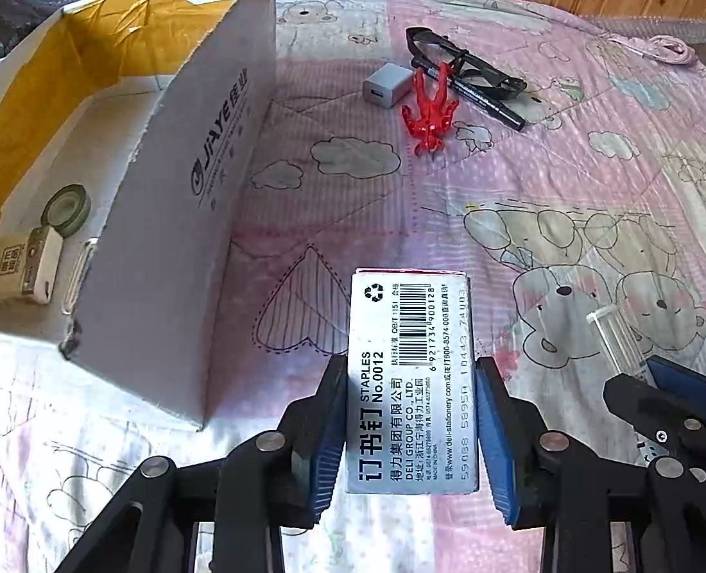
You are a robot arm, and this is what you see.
Q1. Depth estimate for point (559, 106), please. Give it in centimeters. Format: JSON
A1. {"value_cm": 34.0}

Q2. Depth estimate for point (355, 327), please. Give it in centimeters. Format: JSON
A2. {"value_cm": 12.0}

Q3. is point (343, 272) further away than 10 centimetres from cam
Format: JSON
A3. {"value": true}

Q4. Estimate the distance between the camera and point (543, 240). Give it in centimeters. Format: JSON
A4. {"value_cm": 25.6}

Q5. Say how far point (343, 272) is from point (543, 240). Give it in centimeters. Format: JSON
A5. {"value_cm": 14.3}

Q6. what is distance of point (515, 215) to the camera
Give it in centimeters. Format: JSON
A6. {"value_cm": 26.4}

Q7. Check if point (616, 121) is closer to camera than point (144, 368). Format: JSON
A7. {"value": false}

Q8. Give an estimate of the distance between point (355, 327) and point (515, 215). Give it in centimeters. Format: JSON
A8. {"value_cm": 19.6}

